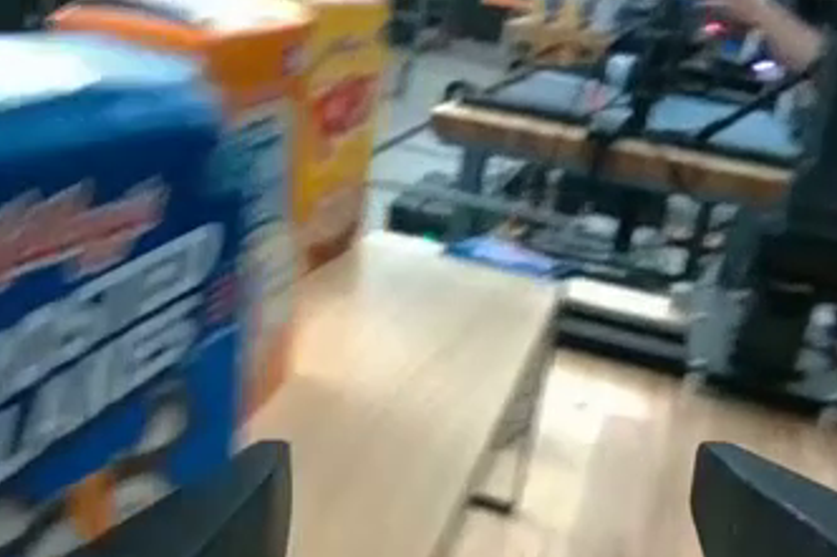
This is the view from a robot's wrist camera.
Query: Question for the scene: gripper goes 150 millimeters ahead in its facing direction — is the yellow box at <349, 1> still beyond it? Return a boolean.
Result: True
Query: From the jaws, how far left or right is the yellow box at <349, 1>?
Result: Left: 4.5 centimeters
